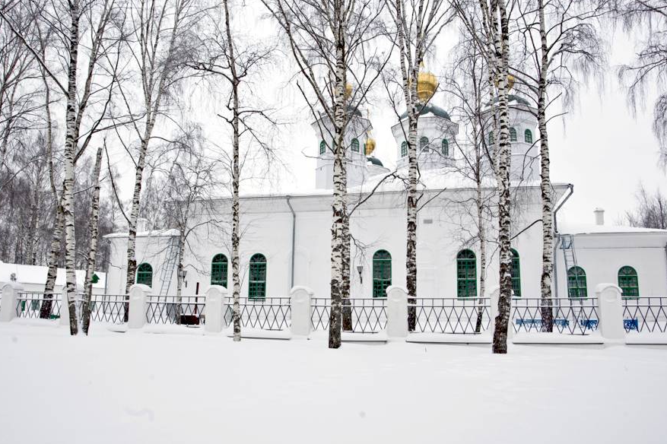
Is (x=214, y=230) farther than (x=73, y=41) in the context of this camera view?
Yes

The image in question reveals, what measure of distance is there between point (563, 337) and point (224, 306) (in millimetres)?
8428

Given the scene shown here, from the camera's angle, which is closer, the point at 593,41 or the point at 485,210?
the point at 593,41

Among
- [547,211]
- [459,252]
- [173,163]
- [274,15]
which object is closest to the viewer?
[274,15]

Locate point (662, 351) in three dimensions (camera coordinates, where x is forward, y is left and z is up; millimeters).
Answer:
(8421, -6452, -2549)

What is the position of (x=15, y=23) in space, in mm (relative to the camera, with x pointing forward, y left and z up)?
(11920, 8931, 5563)

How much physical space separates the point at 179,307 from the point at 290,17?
1013cm

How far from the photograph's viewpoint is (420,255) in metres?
17.6

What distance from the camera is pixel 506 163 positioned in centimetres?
844

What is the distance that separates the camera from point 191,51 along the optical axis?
35.3 ft

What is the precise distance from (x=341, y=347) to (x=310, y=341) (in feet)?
4.48

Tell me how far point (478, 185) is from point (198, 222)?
499 inches

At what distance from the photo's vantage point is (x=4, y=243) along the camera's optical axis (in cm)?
3484

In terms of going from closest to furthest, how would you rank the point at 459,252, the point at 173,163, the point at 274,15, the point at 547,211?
the point at 274,15, the point at 547,211, the point at 173,163, the point at 459,252

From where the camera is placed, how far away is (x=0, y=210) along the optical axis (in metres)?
27.8

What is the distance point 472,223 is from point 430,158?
398 cm

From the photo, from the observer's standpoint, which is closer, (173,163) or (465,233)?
(173,163)

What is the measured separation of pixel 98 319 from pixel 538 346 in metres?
14.5

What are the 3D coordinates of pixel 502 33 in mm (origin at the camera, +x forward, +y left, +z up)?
(8476, -3340, 3738)

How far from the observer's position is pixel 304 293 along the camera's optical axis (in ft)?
35.0

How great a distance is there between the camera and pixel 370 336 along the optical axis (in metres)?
9.92

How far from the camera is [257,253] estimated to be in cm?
1942

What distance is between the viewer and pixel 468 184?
17347mm
